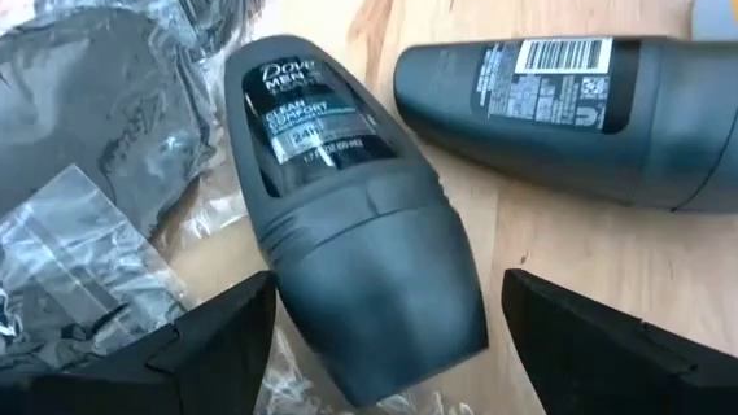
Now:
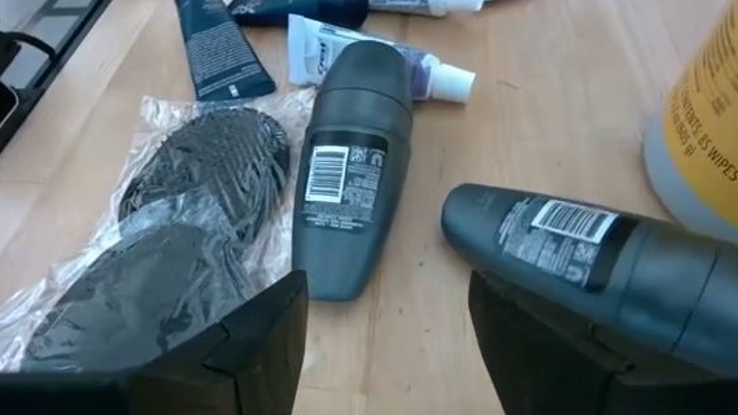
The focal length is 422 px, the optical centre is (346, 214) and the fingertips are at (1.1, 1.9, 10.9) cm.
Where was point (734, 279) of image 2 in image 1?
out of view
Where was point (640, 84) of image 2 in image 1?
out of view
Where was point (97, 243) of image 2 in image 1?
[3, 16]
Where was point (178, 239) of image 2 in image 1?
[116, 26]
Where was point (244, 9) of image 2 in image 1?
out of view
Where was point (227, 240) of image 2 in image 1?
[183, 38]
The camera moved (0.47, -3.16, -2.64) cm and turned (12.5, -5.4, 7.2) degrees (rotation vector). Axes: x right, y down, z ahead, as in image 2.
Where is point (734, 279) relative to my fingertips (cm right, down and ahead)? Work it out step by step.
In image 1: out of view, so can't triangulate
Depth ~ 11.4 cm
Right of the camera = (x - centre x) * depth / focal length = (734 - 346) * 11.4 / 422 = 10.5 cm
Down from the camera = (y - centre y) * depth / focal length = (279 - 214) * 11.4 / 422 = 1.8 cm
Offset = (right, down, depth) - fingertips = (10.5, 1.8, 11.4) - (1.1, 1.9, 10.9) = (9.4, -0.1, 0.5) cm
Between the fingers? no
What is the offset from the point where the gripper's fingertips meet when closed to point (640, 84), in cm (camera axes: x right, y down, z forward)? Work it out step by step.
In image 1: out of view, so can't triangulate
Depth ~ 20.9 cm
Right of the camera ~ 14.7 cm
Down from the camera ~ -6.5 cm
Offset = (right, down, depth) - fingertips = (14.7, -6.5, 20.9) - (1.1, 1.9, 10.9) = (13.6, -8.4, 10.0) cm
Between the fingers? no
